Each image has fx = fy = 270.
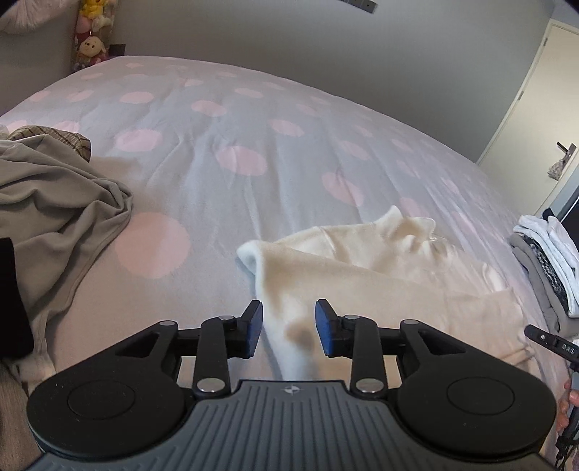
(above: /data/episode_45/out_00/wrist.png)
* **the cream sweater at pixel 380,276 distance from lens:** 27.4 centimeters
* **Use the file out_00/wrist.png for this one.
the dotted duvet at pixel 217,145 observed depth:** 35.8 centimeters
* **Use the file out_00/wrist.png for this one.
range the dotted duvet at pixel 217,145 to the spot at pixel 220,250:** 19.3 centimeters
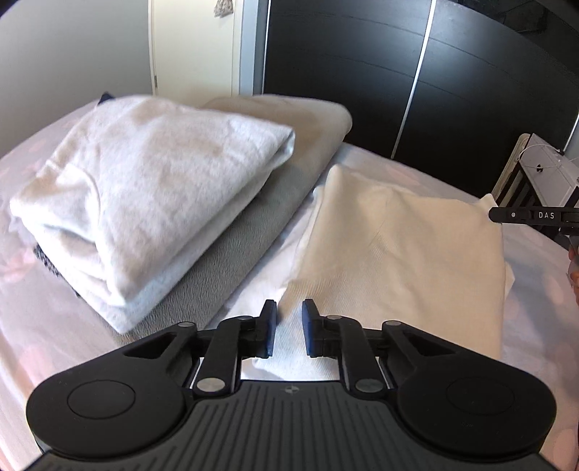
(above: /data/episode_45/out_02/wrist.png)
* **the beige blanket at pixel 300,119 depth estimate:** 43.4 centimeters
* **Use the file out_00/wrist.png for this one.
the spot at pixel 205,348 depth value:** 7.7 centimeters
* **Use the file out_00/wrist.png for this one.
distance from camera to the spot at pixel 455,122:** 174.4 centimeters
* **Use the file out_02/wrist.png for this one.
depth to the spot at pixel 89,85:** 119.5 centimeters
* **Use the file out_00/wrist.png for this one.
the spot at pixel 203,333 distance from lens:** 8.8 centimeters
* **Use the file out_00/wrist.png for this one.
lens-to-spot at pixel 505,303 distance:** 31.9 centimeters
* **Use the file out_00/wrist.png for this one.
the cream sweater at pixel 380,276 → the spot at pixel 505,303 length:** 25.7 centimeters
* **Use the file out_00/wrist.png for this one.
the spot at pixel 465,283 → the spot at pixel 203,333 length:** 38.3 centimeters
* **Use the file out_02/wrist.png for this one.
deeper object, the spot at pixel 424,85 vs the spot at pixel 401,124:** the spot at pixel 401,124
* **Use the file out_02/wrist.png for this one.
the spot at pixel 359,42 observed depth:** 105.4 centimeters
